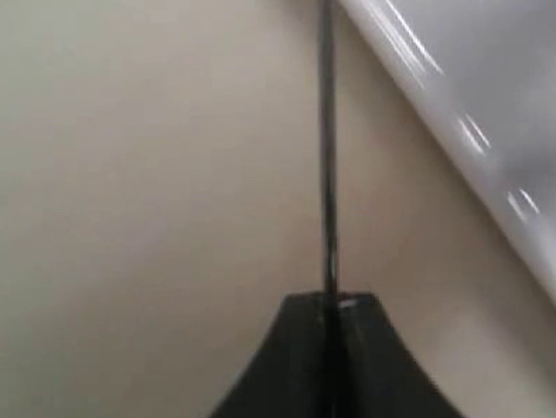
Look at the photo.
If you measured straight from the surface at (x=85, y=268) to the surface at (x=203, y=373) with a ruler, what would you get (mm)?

The direct distance between the surface at (x=85, y=268) and the surface at (x=203, y=373) works out to 47 mm.

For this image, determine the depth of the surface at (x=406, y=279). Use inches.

Looking through the camera, the surface at (x=406, y=279) is about 9.0 in away.

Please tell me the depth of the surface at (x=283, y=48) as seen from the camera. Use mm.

The surface at (x=283, y=48) has a depth from the camera of 228 mm.

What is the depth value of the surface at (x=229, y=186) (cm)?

The camera is separated from the surface at (x=229, y=186) by 22.1 cm.

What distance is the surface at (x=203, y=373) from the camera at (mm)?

The surface at (x=203, y=373) appears at a camera distance of 215 mm.

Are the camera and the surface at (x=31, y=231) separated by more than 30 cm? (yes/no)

No

